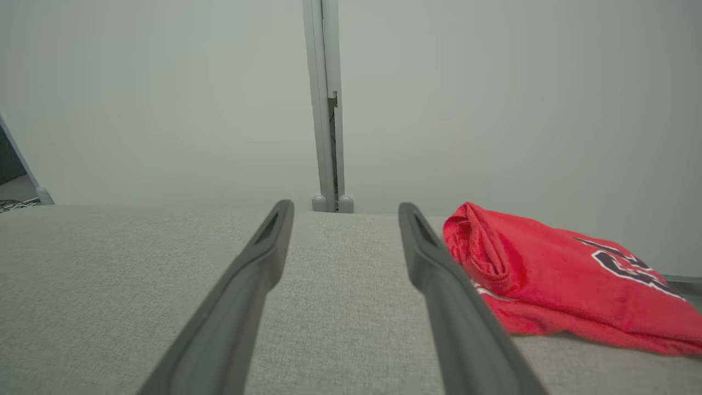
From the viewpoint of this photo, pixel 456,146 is 59.5 cm away.
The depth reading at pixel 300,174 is 67.9 cm.
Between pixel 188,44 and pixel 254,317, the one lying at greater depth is pixel 188,44.
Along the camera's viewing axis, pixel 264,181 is 70.5 cm out.
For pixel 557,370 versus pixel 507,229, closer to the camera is pixel 557,370.
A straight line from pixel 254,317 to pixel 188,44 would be 69.7 cm long.
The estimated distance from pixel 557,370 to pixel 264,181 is 66.0 cm.
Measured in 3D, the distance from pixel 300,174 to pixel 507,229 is 49.9 cm.
